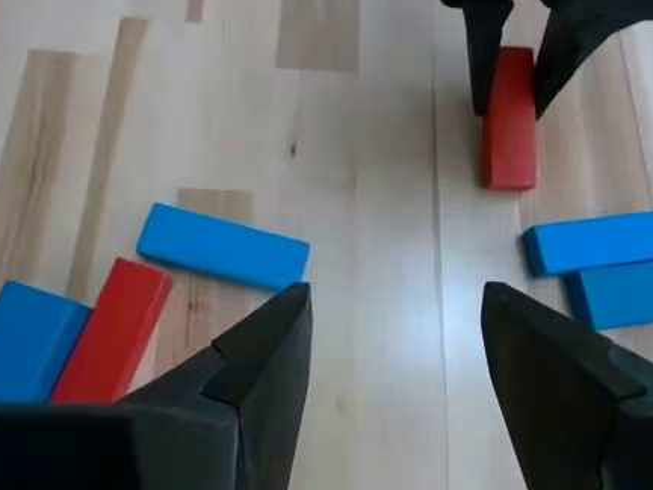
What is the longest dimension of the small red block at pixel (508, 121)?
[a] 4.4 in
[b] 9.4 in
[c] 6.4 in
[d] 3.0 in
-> [d] 3.0 in
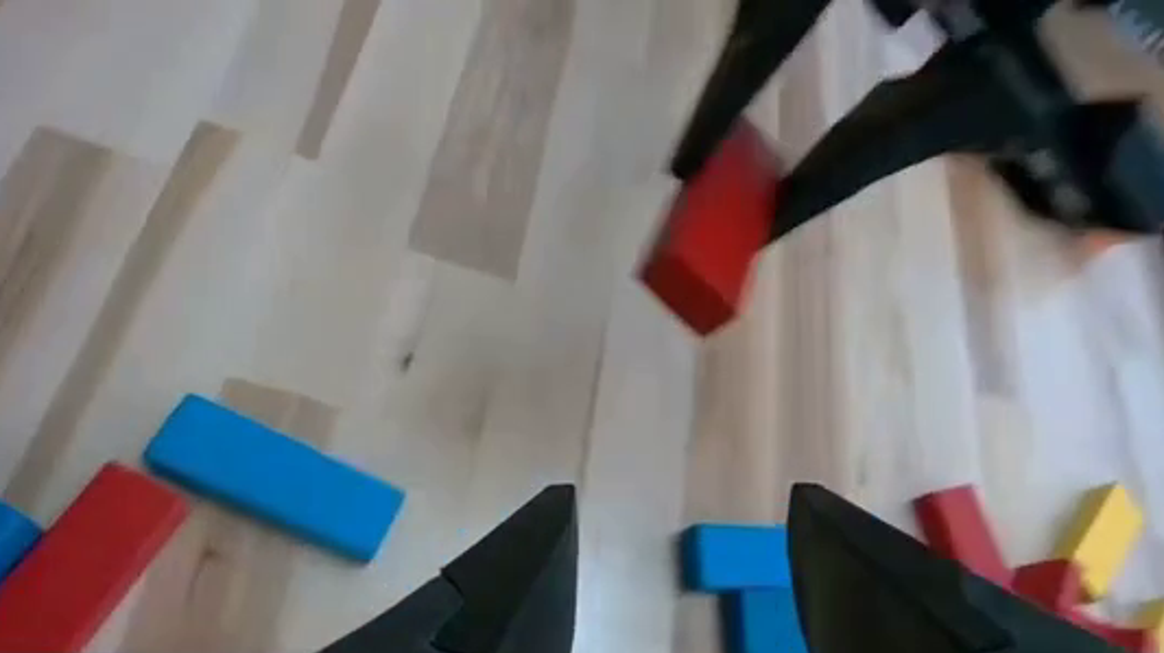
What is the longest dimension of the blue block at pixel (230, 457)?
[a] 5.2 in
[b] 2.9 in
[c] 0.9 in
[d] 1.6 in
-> [b] 2.9 in
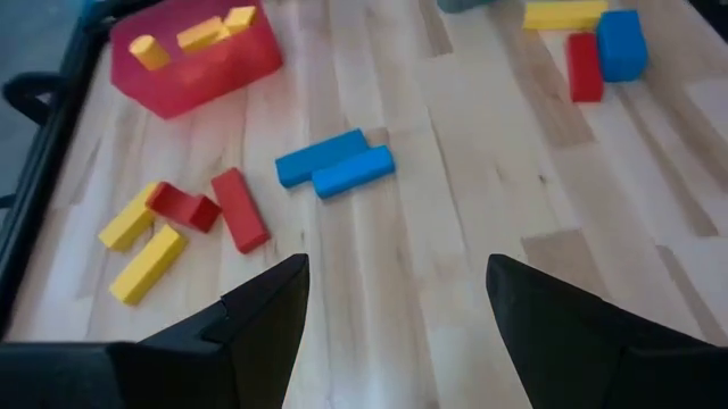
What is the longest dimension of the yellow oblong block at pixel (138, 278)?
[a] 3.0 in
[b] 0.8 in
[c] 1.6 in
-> [a] 3.0 in
